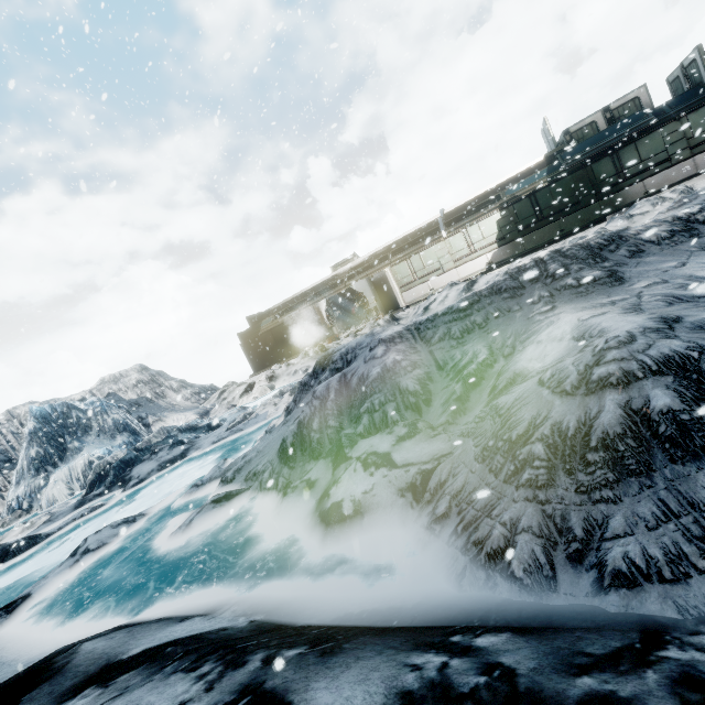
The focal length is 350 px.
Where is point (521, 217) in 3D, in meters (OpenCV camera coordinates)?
(8.88, -7.09, 18.52)

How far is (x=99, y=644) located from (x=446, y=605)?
2874 mm

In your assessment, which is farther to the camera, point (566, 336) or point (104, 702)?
point (566, 336)

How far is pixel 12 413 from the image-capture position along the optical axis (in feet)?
76.3

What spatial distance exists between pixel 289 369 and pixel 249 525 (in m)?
16.9

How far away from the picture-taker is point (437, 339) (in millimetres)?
5918

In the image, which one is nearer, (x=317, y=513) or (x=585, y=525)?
(x=585, y=525)

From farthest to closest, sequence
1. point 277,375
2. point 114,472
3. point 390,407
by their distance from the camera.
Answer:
1. point 277,375
2. point 114,472
3. point 390,407

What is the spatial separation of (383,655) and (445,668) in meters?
0.33

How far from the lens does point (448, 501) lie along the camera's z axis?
3156 millimetres

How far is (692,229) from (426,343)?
4254 mm

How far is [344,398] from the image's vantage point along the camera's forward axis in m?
5.93

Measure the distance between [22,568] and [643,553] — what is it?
495 inches

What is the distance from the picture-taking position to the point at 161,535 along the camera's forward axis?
6.09 metres

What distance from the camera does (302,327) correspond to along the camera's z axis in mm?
26109

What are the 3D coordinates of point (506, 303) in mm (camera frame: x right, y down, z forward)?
(2466, -787, 5656)

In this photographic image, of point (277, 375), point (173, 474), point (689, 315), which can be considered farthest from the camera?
point (277, 375)

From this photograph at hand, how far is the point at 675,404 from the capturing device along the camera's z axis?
2293mm

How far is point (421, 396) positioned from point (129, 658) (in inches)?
152

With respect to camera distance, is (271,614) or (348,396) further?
(348,396)

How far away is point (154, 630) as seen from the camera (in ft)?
10.0

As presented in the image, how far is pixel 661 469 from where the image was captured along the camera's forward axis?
2.17 meters

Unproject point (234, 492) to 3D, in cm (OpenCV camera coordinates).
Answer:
(-203, 241, 604)
